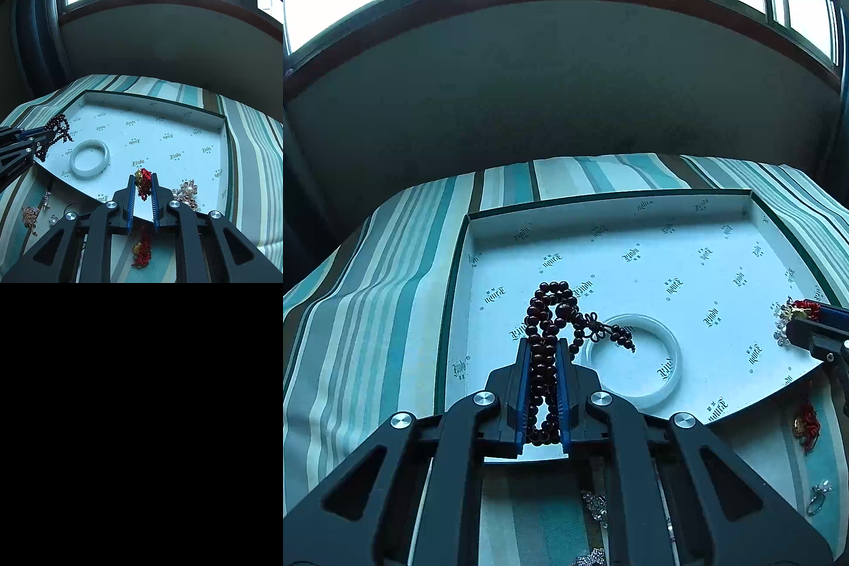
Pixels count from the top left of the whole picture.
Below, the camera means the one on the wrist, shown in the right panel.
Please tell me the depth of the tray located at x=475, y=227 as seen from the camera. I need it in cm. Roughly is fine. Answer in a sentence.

The depth is 25 cm.

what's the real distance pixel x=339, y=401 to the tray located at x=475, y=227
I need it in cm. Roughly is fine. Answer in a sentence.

The distance is about 21 cm.

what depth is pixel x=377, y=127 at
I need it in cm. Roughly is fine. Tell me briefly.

Roughly 45 cm.

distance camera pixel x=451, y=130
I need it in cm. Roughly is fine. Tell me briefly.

Depth: 52 cm.

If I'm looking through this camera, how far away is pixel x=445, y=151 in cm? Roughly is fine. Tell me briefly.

Around 56 cm.

